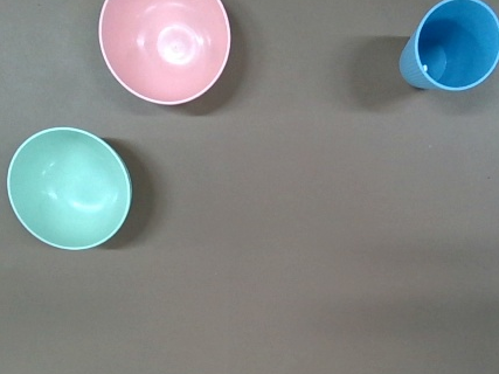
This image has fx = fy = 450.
the pink bowl @ [164, 33] depth value (cm)	50.3
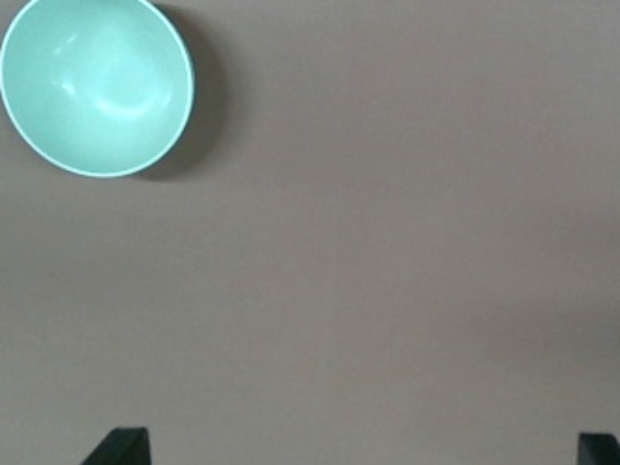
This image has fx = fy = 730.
the green bowl depth value (cm)	54.3
